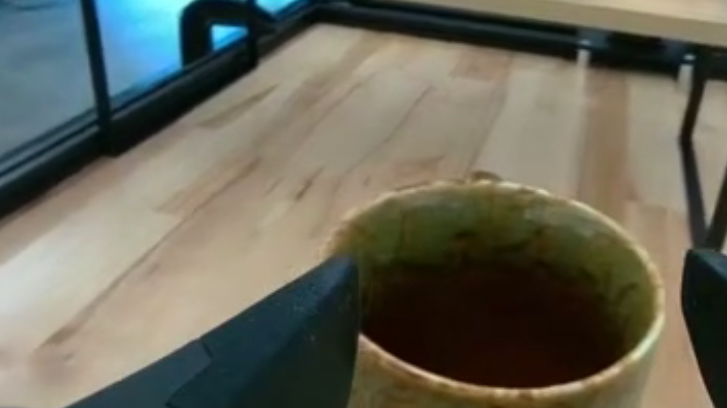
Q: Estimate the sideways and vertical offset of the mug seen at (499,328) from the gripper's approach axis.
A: 5 mm right / 86 mm down.
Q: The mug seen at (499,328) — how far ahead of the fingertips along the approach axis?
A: 115 mm.
